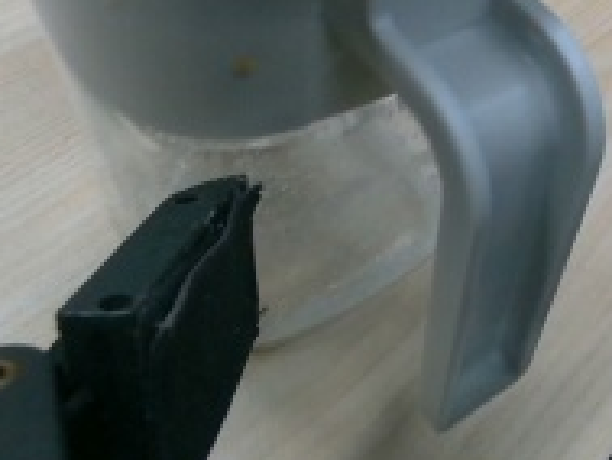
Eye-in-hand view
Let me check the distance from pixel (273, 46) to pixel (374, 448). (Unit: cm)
That's roughly 8.5cm.
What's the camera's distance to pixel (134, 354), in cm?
Close to 7.0cm.
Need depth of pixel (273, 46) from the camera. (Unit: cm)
The depth is 10.2cm.
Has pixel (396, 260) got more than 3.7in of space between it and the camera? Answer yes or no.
Yes.
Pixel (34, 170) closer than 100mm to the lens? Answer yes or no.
No.
